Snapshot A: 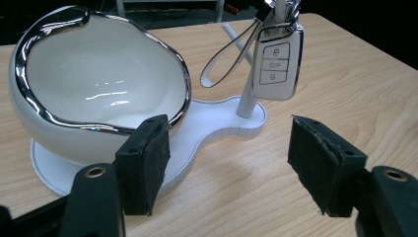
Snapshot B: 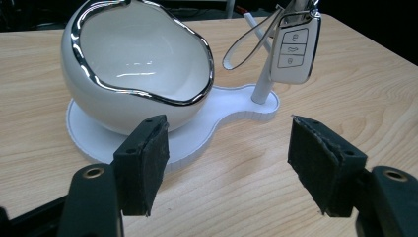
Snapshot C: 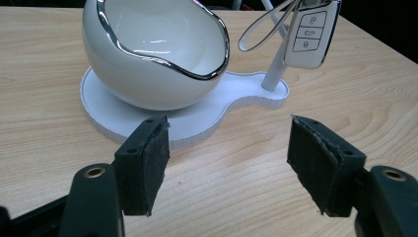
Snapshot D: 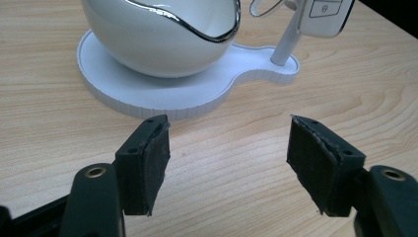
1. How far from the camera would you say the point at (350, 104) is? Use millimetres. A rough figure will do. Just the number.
274
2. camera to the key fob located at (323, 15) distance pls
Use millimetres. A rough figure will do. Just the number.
193
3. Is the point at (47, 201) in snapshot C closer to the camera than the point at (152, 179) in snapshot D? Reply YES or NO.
NO
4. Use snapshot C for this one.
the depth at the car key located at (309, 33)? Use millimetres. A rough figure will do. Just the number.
202
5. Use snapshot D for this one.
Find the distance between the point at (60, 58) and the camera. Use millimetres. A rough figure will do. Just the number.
219
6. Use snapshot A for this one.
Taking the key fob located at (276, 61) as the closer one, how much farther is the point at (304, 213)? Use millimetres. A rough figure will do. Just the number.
29
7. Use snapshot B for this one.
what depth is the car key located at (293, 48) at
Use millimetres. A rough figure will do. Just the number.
199
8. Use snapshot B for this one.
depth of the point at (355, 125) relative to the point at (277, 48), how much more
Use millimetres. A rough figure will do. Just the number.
96
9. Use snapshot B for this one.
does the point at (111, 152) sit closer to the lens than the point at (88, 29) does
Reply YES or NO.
NO
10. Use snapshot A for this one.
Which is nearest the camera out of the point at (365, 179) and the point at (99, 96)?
point at (365, 179)
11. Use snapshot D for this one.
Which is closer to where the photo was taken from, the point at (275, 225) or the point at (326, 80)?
point at (275, 225)
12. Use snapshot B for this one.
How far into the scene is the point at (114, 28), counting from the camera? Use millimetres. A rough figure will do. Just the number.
219
